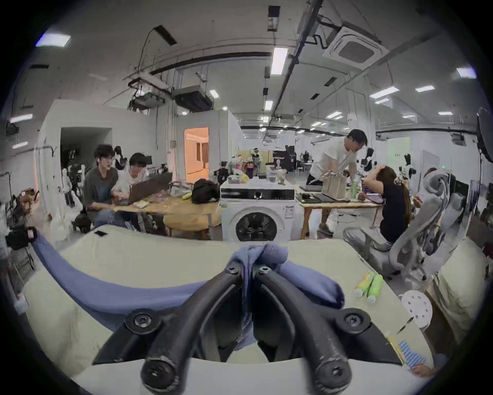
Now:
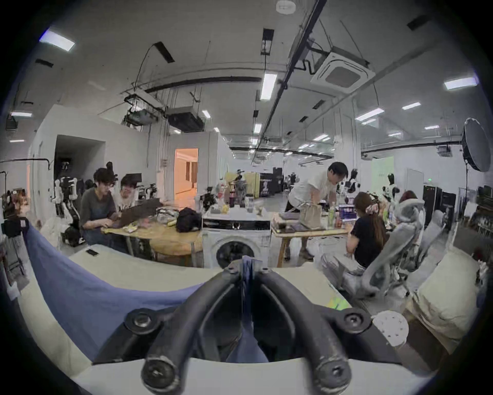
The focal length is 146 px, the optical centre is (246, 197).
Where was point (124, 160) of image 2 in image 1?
[132, 144]
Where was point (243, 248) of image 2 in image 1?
[264, 220]
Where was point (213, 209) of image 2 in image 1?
[231, 180]
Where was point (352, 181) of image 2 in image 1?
[368, 159]
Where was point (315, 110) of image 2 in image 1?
[327, 87]
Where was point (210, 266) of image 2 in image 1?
[230, 240]
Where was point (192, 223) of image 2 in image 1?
[210, 194]
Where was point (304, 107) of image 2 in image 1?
[316, 84]
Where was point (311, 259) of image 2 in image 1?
[330, 236]
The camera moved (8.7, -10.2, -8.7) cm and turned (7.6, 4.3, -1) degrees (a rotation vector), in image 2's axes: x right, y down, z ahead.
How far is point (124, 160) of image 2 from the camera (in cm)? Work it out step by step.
In image 1: (132, 144)
Lens distortion: too large to triangulate
Estimated depth ≈ 398.6 cm
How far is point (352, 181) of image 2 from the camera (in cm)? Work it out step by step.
In image 1: (368, 159)
Lens distortion: too large to triangulate
Estimated depth ≈ 320.8 cm
